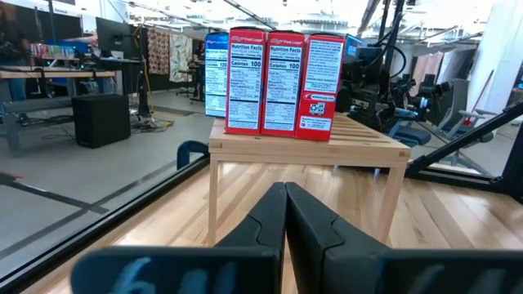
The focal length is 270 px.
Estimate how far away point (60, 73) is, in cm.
278.6
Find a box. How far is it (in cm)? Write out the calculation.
Pixel: (286, 42)
Edge pixels: (277, 134), (286, 31)
Apparent size = √((286 - 277)² + (134 - 31)²) = 103 px
True size ≈ 11.7 cm
Depth = focal length × true size / apparent size = 270 × 11.7 / 103 = 30.7 cm
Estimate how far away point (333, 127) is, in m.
0.411
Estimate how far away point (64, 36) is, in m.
3.340
